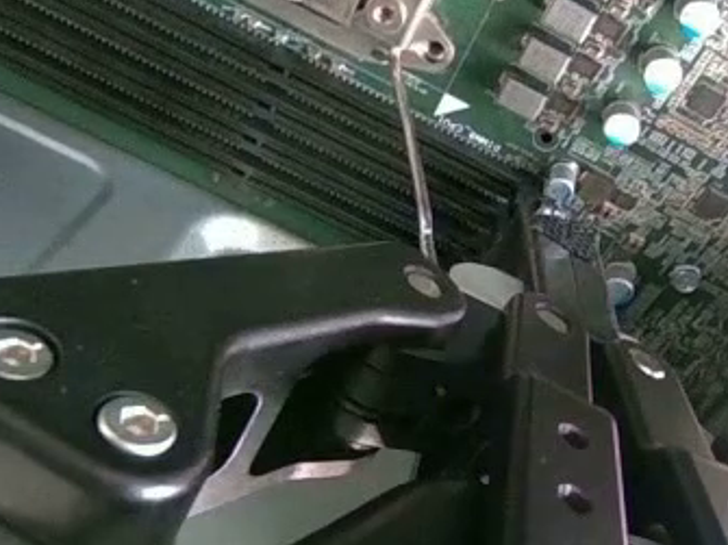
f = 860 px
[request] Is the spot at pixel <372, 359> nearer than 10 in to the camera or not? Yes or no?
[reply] Yes.
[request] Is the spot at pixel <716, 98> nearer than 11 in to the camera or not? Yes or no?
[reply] Yes.
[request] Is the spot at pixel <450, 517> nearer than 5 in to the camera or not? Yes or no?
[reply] Yes.
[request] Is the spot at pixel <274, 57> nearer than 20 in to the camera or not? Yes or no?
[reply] Yes.
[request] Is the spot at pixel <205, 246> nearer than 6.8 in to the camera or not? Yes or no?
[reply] No.
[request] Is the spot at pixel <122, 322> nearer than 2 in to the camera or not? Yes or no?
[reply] No.
